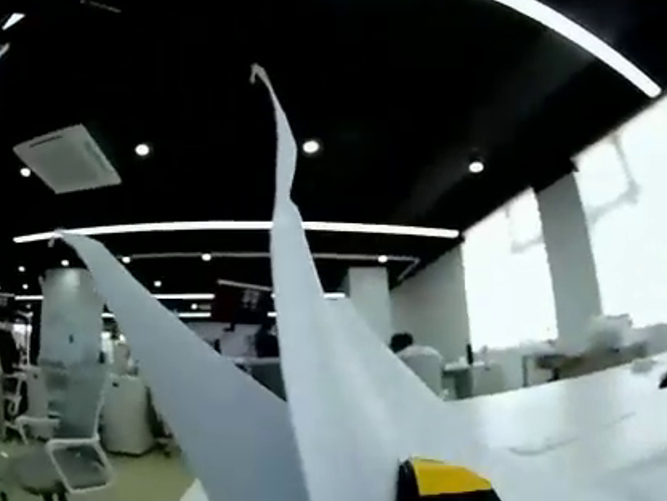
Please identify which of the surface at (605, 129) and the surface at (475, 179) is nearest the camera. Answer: the surface at (605, 129)
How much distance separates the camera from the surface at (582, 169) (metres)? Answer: 2.60m
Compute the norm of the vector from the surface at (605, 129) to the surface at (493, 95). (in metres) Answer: 1.21m
